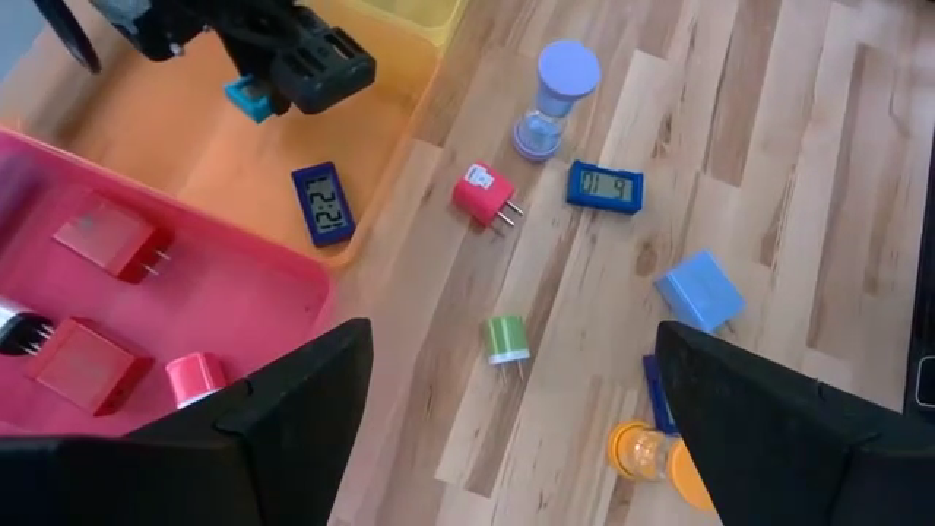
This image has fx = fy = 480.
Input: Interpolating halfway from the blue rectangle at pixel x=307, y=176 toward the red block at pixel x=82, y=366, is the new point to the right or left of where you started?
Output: left
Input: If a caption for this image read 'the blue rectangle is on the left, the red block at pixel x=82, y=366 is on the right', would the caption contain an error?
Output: yes
